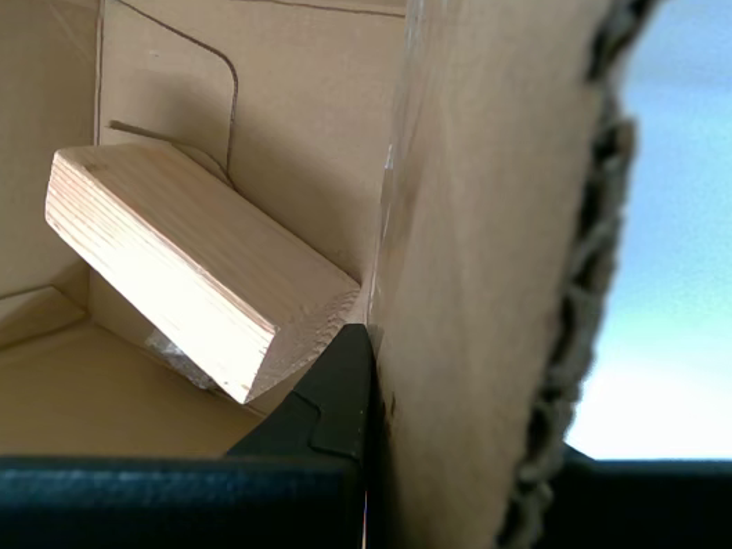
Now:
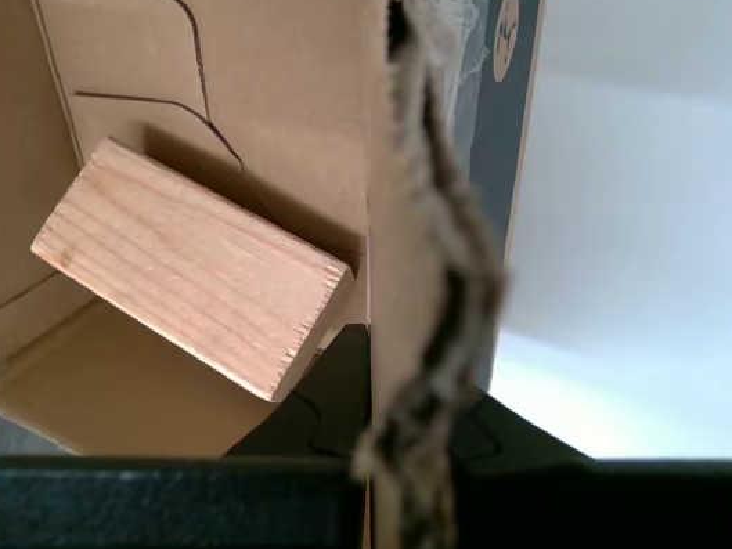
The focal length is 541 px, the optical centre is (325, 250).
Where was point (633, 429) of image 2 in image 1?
hidden
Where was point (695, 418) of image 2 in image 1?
hidden
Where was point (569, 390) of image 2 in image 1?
hidden
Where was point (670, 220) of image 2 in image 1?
[683, 284]
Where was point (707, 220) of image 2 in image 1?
[731, 288]
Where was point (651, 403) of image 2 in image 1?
hidden
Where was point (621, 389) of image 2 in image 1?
hidden
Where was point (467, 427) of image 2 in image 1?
on the gripper
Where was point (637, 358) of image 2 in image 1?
[630, 448]
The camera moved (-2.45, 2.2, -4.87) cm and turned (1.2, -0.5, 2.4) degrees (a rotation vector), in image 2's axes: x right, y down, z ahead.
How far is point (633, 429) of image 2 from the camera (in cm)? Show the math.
Match in image 1: hidden, so can't triangulate
Depth by eye: about 24.3 cm
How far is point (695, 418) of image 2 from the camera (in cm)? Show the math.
Match in image 1: hidden, so can't triangulate
Depth by eye: about 22.9 cm
